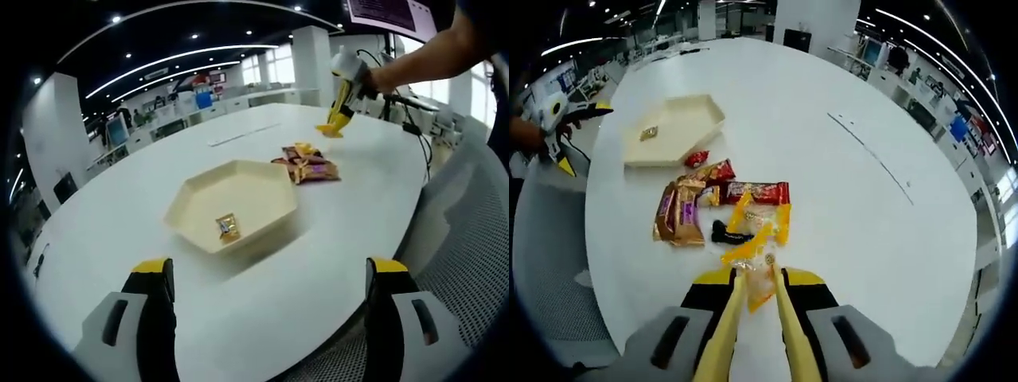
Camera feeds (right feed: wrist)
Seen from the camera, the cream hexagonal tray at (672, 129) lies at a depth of 28.4 cm.
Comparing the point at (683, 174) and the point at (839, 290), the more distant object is the point at (683, 174).
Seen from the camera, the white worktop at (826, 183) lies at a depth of 24.7 cm.
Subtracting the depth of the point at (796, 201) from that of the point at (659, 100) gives 13.7 cm.
